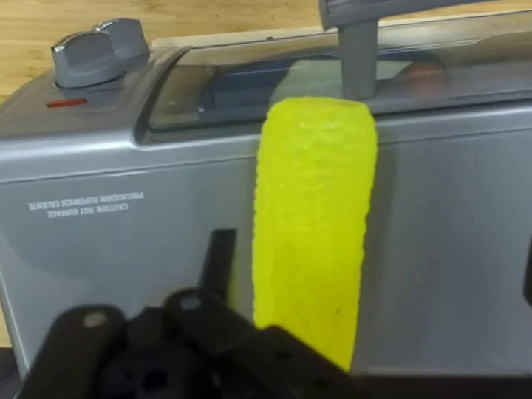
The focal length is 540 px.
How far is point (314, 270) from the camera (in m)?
0.206
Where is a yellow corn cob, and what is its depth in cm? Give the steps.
Position in the image: (317, 155)
Edges: (254, 224), (363, 236)
Apparent span = sqrt((363 - 254)^2 + (236 - 224)^2) = 110 px
True span ≈ 4.2 cm
Depth = focal length * true span / apparent span = 540 * 4.2 / 110 = 20.6 cm
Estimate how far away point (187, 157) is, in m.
0.223
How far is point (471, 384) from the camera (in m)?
0.094
